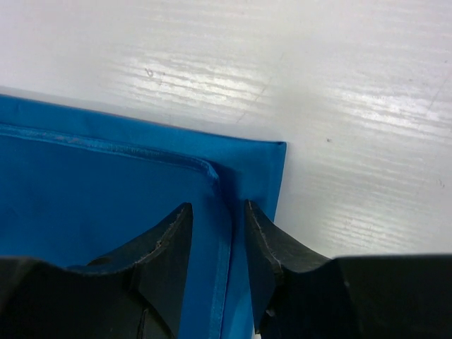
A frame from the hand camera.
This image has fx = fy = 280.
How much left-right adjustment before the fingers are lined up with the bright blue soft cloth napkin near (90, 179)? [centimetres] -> left 8.6 centimetres
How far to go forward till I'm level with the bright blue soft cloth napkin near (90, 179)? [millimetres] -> ~34 millimetres
